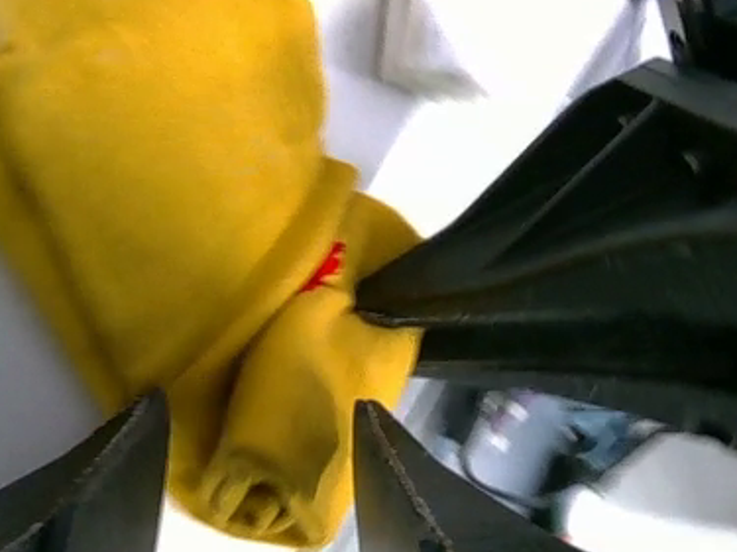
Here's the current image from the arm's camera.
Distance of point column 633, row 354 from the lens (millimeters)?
Approximately 153 millimeters.
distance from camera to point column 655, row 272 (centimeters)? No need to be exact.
Around 13 centimeters.
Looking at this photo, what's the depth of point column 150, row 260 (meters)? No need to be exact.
Depth: 0.13 meters.
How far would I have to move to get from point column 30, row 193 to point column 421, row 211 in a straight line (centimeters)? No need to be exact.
About 18 centimeters, straight-line.
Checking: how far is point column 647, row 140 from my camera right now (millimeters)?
Roughly 161 millimeters from the viewpoint.
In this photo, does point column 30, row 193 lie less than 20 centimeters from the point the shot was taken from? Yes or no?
yes
